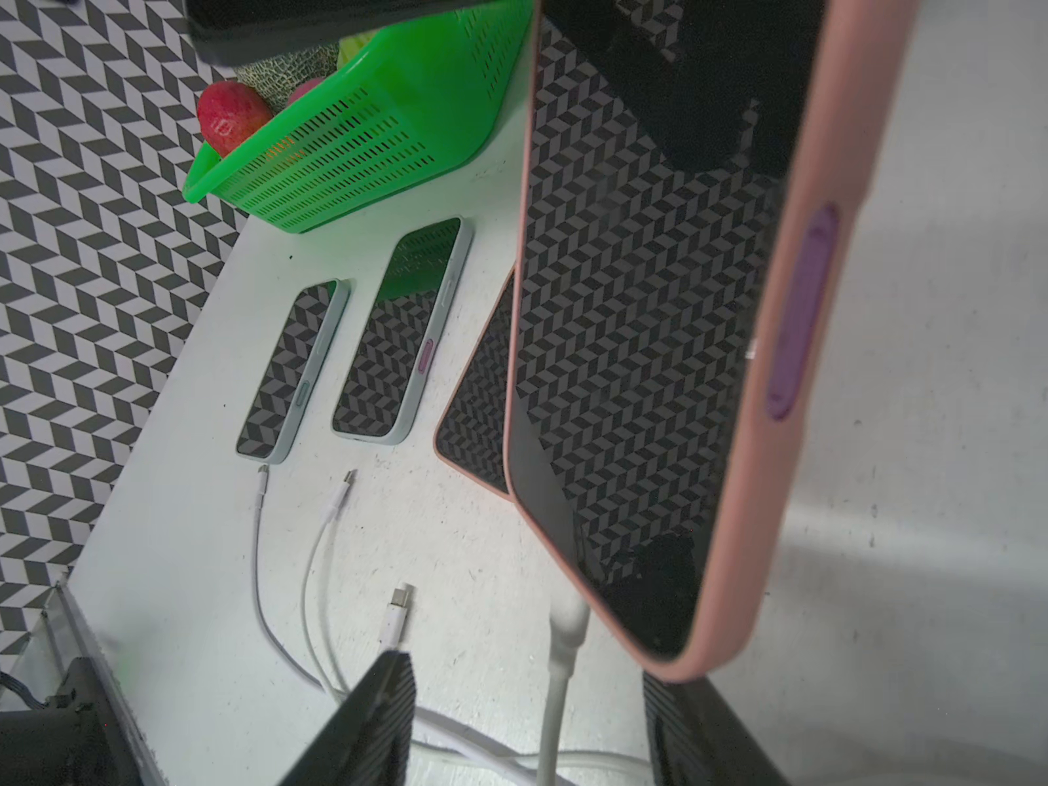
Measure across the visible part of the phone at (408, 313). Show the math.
Real size: about 14.2 cm
Opposite edges: (365, 440), (441, 221)
Apparent size = sqrt((441 - 365)^2 + (440 - 221)^2) = 232 px
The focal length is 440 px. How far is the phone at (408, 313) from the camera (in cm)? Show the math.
Depth = focal length * real size / apparent size = 440 * 14.2 / 232 = 26.9 cm
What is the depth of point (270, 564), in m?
0.286
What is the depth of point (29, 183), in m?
0.495
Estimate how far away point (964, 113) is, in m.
0.143
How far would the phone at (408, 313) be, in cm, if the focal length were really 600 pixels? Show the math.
Depth = focal length * real size / apparent size = 600 * 14.2 / 232 = 36.7 cm
